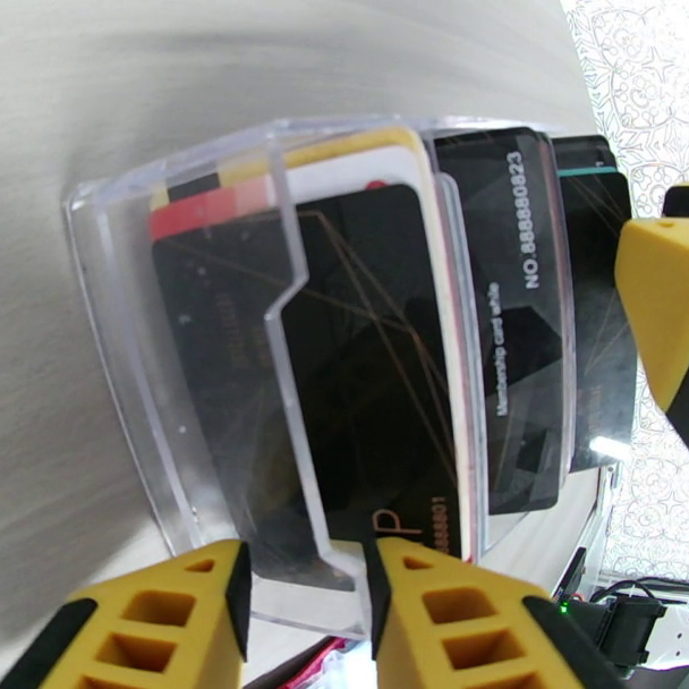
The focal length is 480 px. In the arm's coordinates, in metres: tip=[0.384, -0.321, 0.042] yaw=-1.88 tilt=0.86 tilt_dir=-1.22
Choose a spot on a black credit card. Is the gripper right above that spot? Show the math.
Black credit card: pixel (502, 170)
Spot straight below the gripper: (302, 572)
Offset right in the image ≈ 0.023 m
Offset up in the image ≈ 0.082 m
Image right, in the arm's axes = (cos(yaw), sin(yaw)) = (cos(-1.88), sin(-1.88)) = (-0.304, -0.953)
Image up, in the arm's axes = (-sin(yaw), cos(yaw)) = (0.953, -0.304)
Move = offset right · image right + offset up · image up = 0.023 · (-0.304, -0.953) + 0.082 · (0.953, -0.304) = (0.071, -0.047) m
New position = tip + move = (0.384, -0.321) + (0.071, -0.047) = (0.455, -0.368) m
Distance to move = √(0.071² + (-0.047)²) = 0.085 m
Lined up (within 0.02 m)? 0.085 ≥ 0.02, so no
